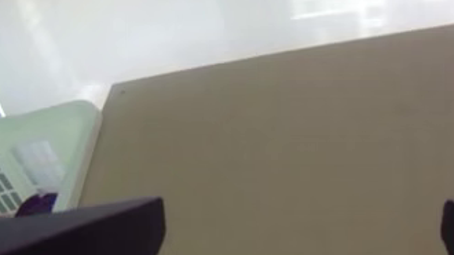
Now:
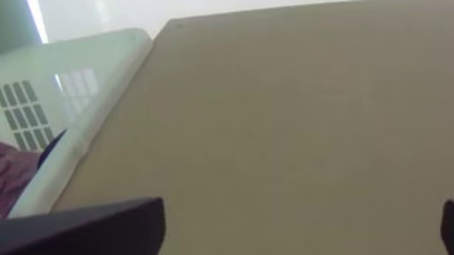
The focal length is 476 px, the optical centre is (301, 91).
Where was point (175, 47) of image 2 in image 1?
[124, 114]
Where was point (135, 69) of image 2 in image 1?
[93, 149]
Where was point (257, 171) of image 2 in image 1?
out of view
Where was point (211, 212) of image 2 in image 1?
out of view
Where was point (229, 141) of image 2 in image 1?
[194, 230]
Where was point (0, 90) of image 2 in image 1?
out of view
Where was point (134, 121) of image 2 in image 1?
hidden
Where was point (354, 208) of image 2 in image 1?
out of view
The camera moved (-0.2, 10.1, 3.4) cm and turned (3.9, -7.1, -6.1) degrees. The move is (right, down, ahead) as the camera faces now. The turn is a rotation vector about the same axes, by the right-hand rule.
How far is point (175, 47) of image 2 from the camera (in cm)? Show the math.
Same point in image 1: (124, 114)
Lens distortion: too large to triangulate
Depth ~ 52.9 cm
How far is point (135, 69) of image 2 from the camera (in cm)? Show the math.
Same point in image 1: (93, 149)
Lens distortion: too large to triangulate
Depth ~ 48.9 cm
